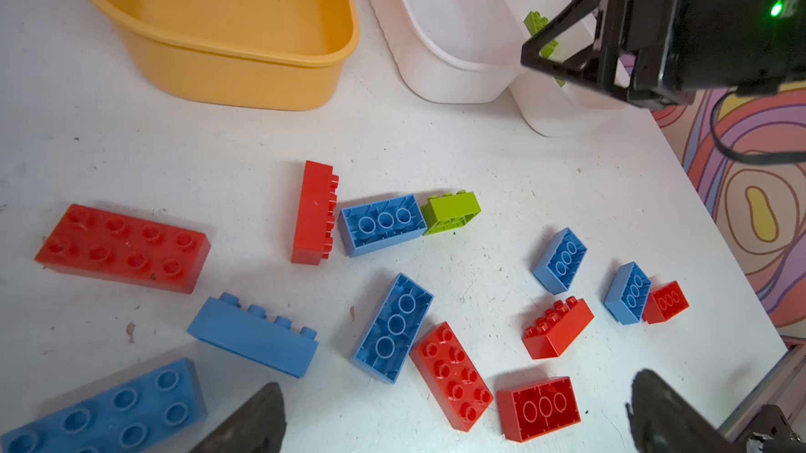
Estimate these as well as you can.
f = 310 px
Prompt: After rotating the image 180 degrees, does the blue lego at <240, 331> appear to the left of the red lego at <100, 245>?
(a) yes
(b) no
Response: (a)

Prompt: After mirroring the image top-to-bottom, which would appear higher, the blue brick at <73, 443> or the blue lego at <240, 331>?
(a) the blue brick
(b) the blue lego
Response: (a)

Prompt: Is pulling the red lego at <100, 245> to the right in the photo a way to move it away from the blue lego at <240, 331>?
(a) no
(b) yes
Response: (a)

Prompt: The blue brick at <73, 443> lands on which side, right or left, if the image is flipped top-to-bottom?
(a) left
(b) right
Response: (a)

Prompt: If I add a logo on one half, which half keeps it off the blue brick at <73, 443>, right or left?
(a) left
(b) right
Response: (b)

